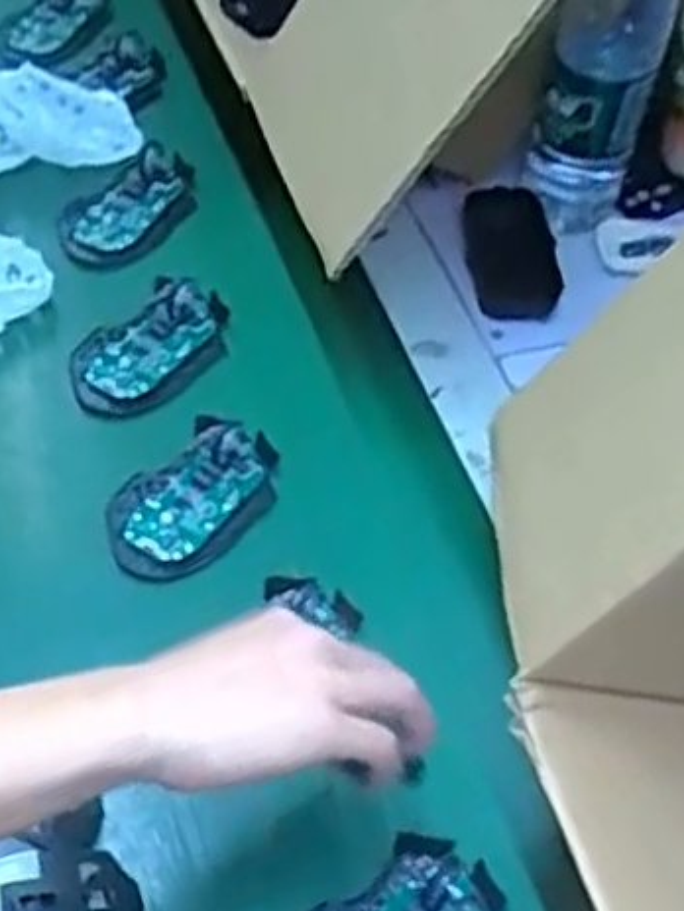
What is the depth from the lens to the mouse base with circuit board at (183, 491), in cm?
71.3
